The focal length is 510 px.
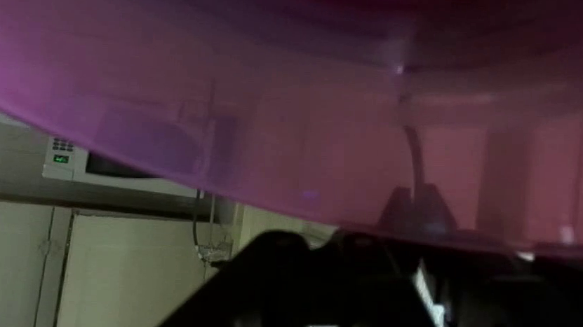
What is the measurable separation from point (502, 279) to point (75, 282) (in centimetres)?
148.0

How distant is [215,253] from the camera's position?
1.46 meters

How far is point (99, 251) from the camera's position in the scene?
1.44 m

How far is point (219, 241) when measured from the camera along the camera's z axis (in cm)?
148.3

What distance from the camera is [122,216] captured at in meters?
1.50

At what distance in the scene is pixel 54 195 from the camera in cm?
156.9

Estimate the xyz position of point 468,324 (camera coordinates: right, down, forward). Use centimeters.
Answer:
(4.0, 3.6, 11.5)

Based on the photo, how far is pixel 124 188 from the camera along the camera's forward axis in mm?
1566

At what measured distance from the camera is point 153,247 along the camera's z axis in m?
1.50

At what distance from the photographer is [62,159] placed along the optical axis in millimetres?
1498

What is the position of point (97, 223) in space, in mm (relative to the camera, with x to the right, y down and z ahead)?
(-536, 165, 1452)

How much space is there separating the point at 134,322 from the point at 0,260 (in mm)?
398

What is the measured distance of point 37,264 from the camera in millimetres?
1470

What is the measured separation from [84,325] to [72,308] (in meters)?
0.06

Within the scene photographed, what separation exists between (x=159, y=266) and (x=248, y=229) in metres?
0.38

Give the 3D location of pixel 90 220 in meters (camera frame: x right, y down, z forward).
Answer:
(-0.553, 0.157, 1.445)
